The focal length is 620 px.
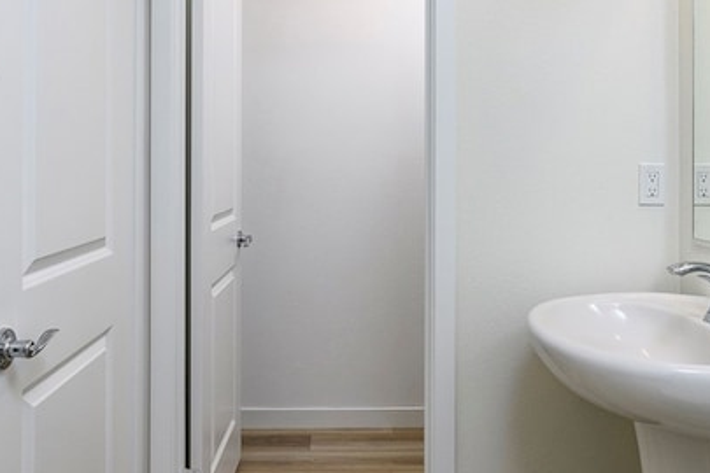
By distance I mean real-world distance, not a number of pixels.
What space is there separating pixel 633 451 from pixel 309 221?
5.29ft

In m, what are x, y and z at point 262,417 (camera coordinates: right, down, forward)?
(-0.44, 0.85, 2.93)

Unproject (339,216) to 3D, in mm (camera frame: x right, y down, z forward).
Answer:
(-78, -95, 2900)

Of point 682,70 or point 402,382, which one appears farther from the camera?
point 402,382

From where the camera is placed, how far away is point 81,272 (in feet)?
3.99

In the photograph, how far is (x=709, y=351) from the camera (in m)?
1.37

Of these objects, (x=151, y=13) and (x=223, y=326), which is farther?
(x=223, y=326)

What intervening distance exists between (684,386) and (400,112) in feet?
6.56

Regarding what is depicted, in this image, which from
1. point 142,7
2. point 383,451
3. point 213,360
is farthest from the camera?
point 383,451

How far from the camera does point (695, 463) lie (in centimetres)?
135

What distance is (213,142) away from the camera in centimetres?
189

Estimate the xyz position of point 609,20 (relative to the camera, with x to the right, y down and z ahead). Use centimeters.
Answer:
(69, -59, 173)

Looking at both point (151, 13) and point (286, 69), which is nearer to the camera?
point (151, 13)

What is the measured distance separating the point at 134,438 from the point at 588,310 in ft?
3.86

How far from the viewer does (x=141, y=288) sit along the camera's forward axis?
63.0 inches

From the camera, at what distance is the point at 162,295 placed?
5.47 feet

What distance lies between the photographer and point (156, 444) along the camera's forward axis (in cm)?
167

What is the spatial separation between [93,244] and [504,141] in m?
1.09

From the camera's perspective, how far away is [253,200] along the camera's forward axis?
9.43ft

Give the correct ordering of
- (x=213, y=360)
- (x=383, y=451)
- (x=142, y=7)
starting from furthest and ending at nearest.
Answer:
(x=383, y=451), (x=213, y=360), (x=142, y=7)

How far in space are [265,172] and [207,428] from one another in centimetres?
130

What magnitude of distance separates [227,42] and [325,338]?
145 centimetres

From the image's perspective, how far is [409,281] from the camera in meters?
2.94
